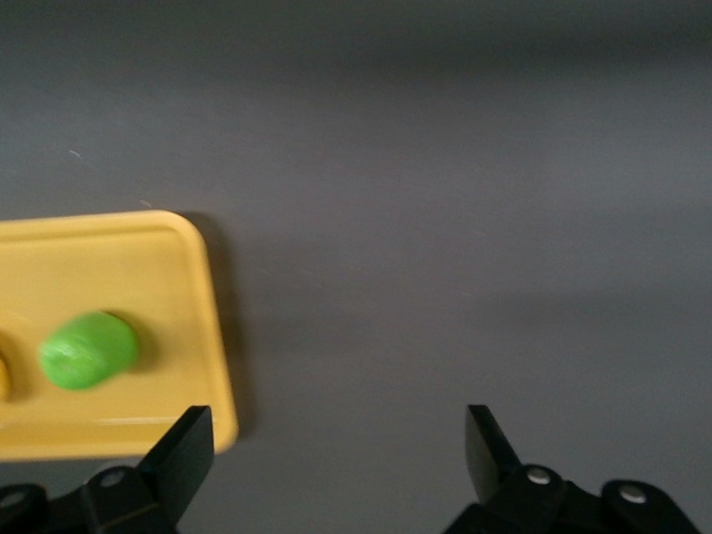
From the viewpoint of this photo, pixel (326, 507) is 0.51 meters away.
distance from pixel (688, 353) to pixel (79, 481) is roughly 0.70 meters
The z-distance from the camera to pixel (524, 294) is 0.43 meters.
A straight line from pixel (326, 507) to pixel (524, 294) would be 0.34 meters long.
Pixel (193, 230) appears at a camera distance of 0.40 meters.
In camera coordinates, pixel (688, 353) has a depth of 0.44 meters.
